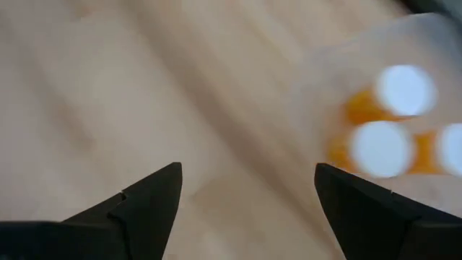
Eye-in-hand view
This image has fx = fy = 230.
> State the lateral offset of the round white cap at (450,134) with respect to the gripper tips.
right 16.9 cm
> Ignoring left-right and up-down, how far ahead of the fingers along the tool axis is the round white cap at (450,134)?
around 8.1 cm
